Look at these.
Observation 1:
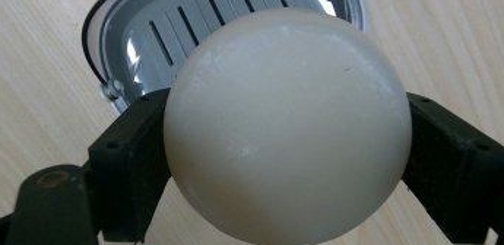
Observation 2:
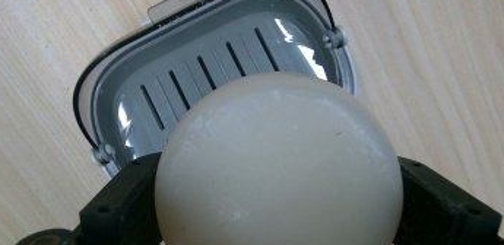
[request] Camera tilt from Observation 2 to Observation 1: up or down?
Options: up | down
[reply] down
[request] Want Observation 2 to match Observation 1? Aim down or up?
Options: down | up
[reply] down
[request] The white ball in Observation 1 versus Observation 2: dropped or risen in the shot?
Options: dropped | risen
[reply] risen
